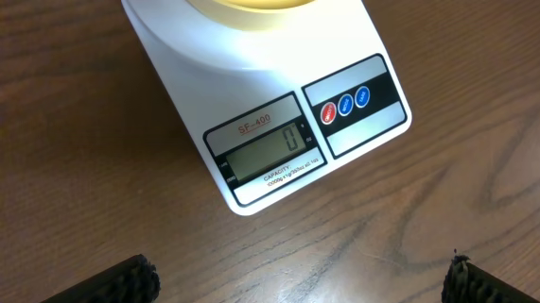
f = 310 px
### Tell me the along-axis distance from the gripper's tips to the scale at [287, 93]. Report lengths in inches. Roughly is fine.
5 inches

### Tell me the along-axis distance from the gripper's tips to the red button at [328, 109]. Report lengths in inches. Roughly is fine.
6 inches

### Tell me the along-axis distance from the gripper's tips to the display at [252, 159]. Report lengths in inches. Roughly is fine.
5 inches

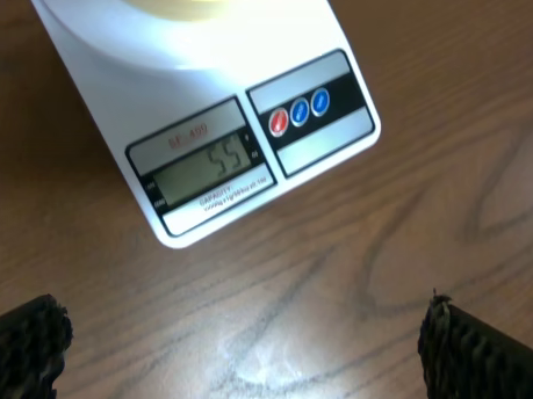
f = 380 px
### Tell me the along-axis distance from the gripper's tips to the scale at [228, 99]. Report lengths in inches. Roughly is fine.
5 inches

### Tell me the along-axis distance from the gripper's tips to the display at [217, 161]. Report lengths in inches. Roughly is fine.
5 inches

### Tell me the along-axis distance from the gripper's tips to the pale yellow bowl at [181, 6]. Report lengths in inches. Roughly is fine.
4 inches

